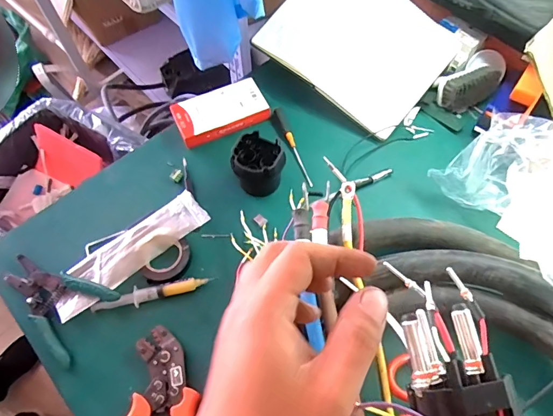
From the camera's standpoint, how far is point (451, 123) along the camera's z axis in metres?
0.677

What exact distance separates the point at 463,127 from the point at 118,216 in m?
0.578

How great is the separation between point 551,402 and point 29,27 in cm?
249.3

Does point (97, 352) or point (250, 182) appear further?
point (250, 182)

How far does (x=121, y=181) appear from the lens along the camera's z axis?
2.121 feet

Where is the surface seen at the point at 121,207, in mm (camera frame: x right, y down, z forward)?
(-247, -1, 660)

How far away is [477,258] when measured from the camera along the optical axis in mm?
489

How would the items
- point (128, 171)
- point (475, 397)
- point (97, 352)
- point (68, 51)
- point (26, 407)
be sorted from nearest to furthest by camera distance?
point (475, 397) → point (97, 352) → point (128, 171) → point (26, 407) → point (68, 51)

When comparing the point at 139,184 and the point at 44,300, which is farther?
the point at 139,184

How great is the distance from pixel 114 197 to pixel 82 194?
0.150 feet

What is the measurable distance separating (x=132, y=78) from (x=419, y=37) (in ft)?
5.255

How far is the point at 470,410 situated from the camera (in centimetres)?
23.3

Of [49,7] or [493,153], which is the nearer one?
[493,153]

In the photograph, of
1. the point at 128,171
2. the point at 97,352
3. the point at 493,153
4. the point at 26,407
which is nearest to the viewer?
the point at 97,352

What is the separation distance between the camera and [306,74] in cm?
68.4

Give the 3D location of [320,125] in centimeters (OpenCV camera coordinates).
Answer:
(7.3, -13.6, 67.7)

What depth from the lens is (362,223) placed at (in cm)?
51.0

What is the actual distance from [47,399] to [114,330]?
114.0 cm

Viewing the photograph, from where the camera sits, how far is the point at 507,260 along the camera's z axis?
482mm

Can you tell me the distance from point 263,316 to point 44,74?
1426 mm

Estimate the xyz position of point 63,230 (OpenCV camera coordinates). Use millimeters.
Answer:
(-328, 35, 634)

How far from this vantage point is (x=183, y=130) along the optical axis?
0.663 m

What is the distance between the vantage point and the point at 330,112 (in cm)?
68.9
